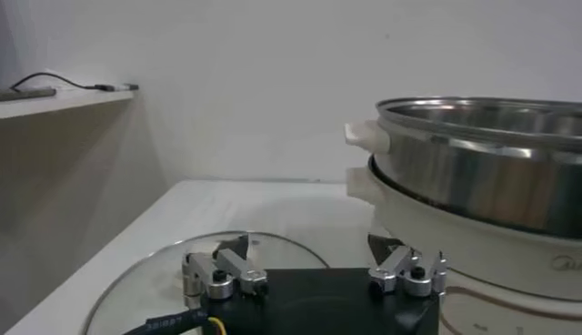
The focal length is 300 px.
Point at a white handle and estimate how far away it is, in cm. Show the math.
Location: (365, 134)
Edges: (345, 137), (389, 137)
Size in pixels = 389 - 345 = 44 px
Real size ≈ 4.6 cm
Distance = focal length * real size / size in pixels = 300 * 4.6 / 44 = 31.4 cm
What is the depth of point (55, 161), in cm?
73.4
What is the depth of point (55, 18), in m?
0.633
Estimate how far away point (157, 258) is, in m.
0.431
